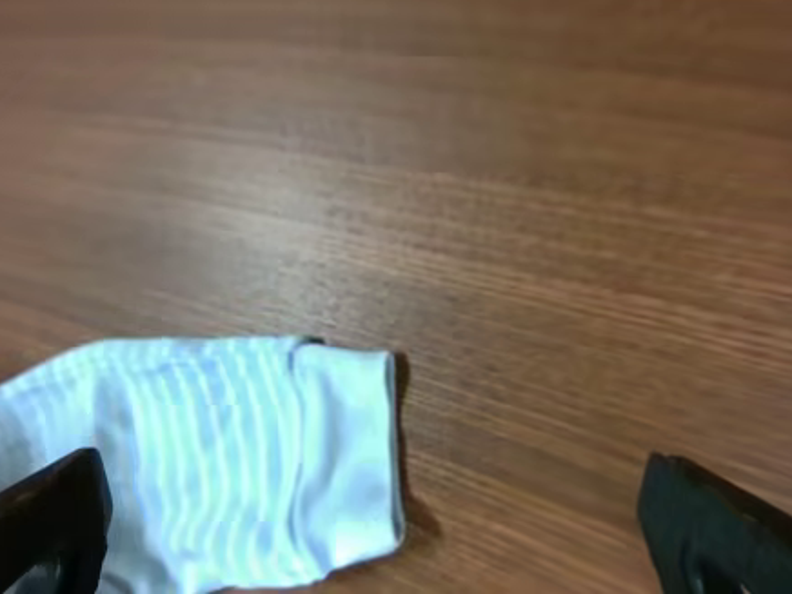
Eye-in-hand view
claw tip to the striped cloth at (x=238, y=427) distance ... 14 centimeters
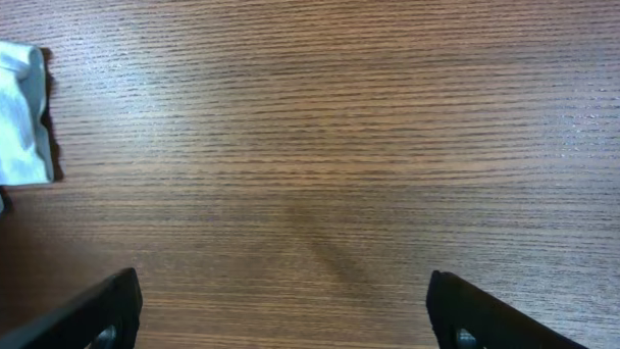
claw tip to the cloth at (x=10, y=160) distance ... 17 centimeters
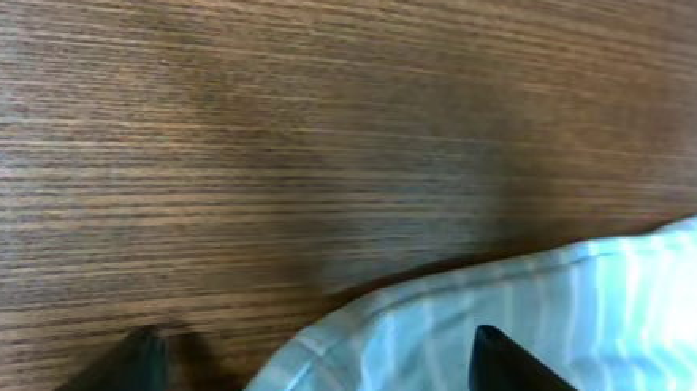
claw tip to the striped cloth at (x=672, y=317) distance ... 12 centimeters
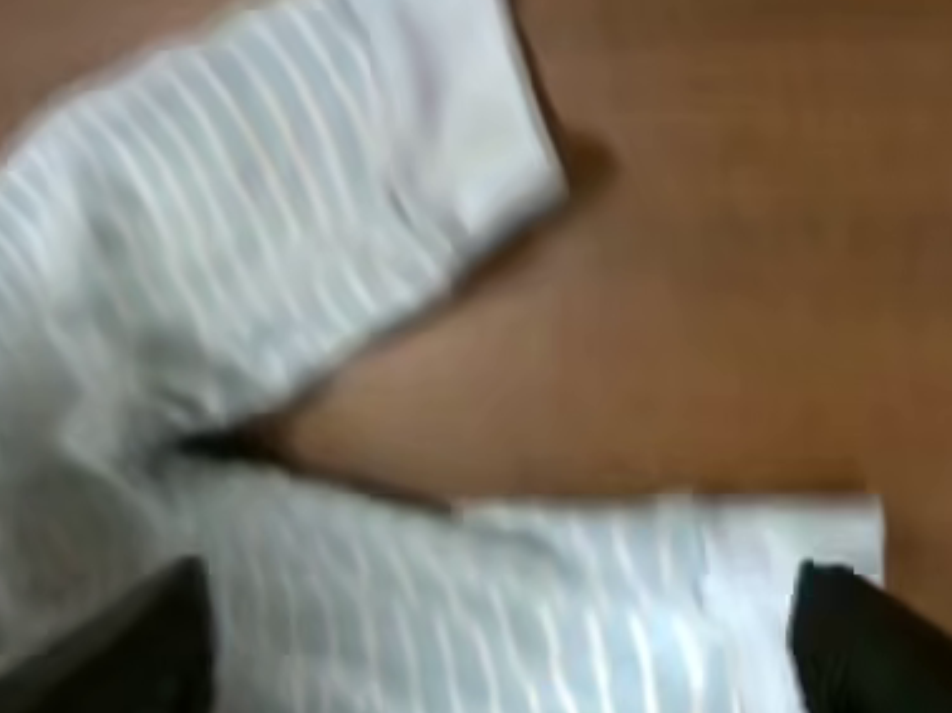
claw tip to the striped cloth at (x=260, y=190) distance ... 15 centimeters
